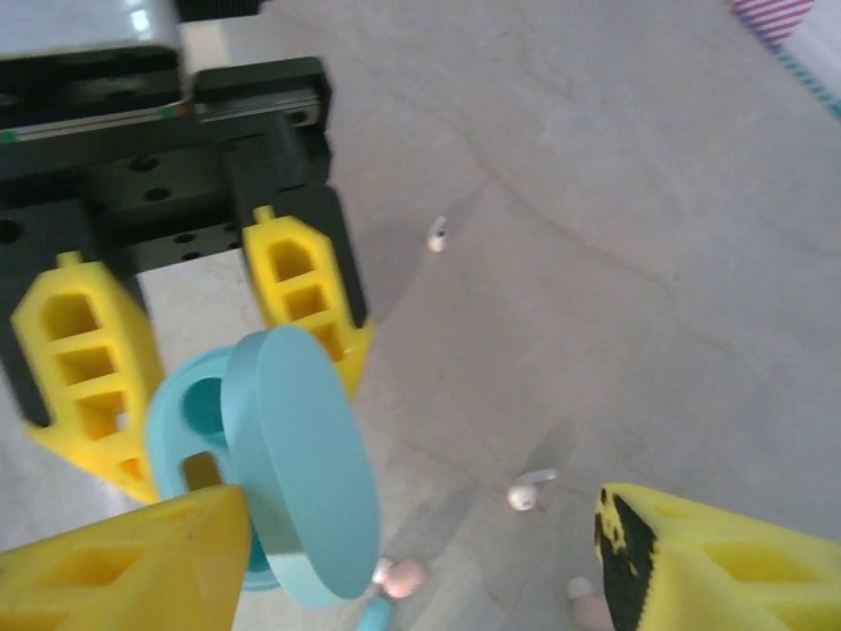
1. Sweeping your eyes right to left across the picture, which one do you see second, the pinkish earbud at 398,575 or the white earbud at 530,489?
the pinkish earbud
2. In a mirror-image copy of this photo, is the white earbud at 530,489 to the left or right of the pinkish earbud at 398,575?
left
